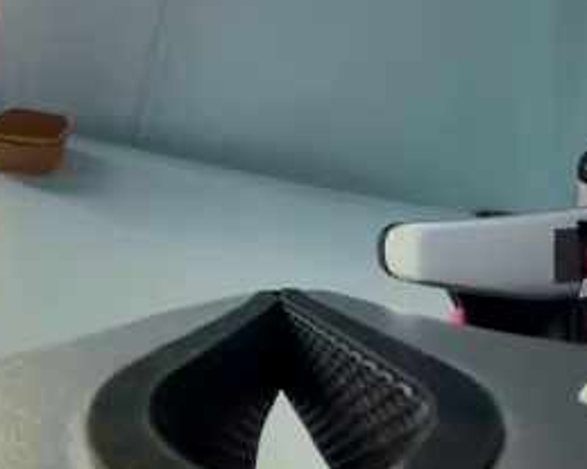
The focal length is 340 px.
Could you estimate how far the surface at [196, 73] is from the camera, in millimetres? 649 mm
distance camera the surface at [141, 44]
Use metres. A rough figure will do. 0.58 m
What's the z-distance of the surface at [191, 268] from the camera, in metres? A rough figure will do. 0.37 m
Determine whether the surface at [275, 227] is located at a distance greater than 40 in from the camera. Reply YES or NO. NO
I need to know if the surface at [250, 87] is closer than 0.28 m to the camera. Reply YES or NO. NO
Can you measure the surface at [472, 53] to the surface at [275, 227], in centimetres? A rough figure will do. 81 cm
